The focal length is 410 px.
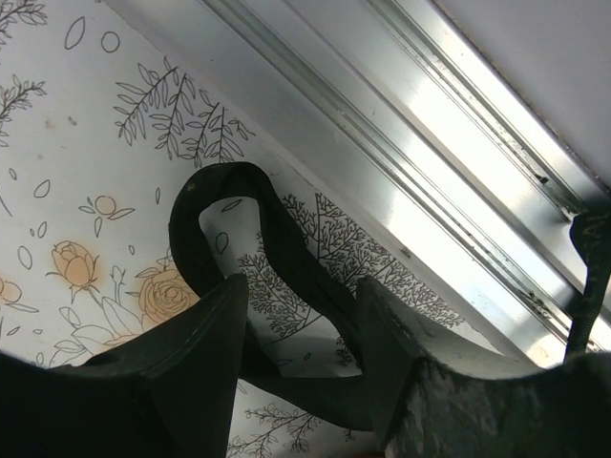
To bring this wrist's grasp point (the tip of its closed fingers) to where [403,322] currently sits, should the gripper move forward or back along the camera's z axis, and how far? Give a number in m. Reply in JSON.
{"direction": "back", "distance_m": 0.051}

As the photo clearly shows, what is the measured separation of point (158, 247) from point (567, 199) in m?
0.16

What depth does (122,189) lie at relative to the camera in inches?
5.75

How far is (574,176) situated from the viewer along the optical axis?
162mm

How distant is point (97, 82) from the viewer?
0.439ft

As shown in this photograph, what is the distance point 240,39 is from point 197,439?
0.12 metres

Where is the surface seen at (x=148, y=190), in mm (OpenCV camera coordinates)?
(-56, -14, 146)

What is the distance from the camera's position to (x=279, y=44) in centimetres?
13.3

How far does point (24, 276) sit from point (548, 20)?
0.22 meters

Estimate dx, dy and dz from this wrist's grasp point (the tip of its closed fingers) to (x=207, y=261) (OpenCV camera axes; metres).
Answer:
(-0.035, -0.008, 0.003)

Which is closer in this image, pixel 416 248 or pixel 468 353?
pixel 468 353

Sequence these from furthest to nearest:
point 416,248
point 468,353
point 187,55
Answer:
point 416,248
point 187,55
point 468,353

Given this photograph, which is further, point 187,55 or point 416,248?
point 416,248

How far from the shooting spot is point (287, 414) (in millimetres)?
181

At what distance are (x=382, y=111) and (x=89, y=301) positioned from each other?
0.14 metres

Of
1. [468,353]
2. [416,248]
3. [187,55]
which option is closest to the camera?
[468,353]

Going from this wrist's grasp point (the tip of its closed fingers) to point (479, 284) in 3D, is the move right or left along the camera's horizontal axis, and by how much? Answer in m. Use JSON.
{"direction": "right", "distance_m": 0.071}

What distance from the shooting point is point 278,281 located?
15.6 cm

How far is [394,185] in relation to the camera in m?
0.15

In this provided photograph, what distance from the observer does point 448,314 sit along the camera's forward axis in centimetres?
15.9

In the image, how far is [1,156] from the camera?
0.14m

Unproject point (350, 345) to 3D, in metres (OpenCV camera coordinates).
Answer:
(0.018, 0.046, 0.163)

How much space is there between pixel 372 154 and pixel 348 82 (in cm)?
2.6

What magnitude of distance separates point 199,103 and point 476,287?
0.12 m

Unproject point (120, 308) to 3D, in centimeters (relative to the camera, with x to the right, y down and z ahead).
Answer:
(-7.4, 3.2, 16.4)

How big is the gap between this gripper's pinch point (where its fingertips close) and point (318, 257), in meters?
0.01

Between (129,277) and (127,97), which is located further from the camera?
(129,277)
